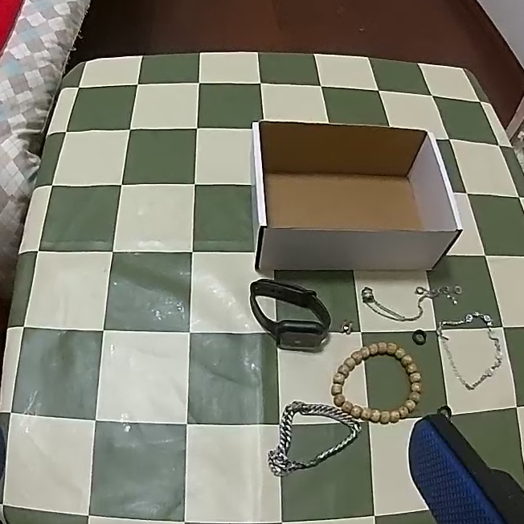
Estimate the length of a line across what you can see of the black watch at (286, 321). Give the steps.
True span ≈ 5.5 cm
Edge pixels: (281, 347), (294, 284)
Span in the image = √((294 − 281)² + (347 − 284)²) = 64 px
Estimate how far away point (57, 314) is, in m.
0.423
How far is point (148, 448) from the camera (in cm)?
36.9
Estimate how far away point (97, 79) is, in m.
0.570
